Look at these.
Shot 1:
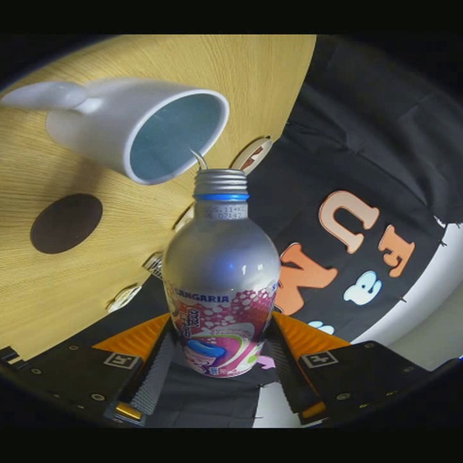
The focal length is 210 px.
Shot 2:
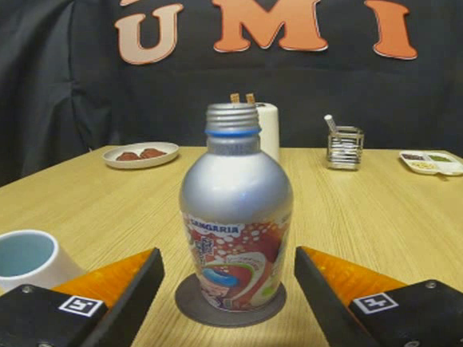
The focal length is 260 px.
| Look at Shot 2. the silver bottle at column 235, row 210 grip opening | 68 millimetres |
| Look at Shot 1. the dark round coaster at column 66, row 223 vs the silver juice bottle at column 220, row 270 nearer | The silver juice bottle |
